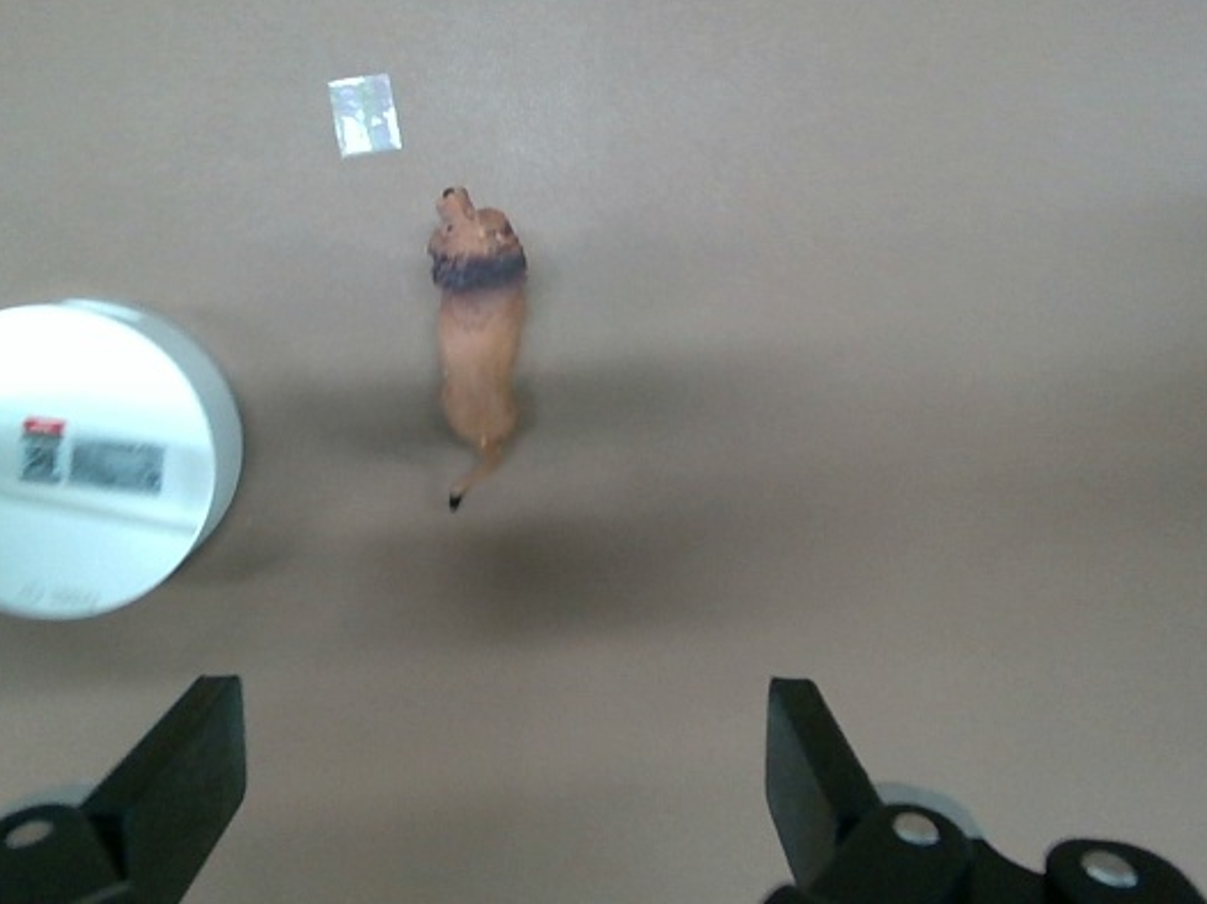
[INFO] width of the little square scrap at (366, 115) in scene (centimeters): 2.5
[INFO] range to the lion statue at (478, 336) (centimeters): 31.1
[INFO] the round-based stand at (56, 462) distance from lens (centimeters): 33.2
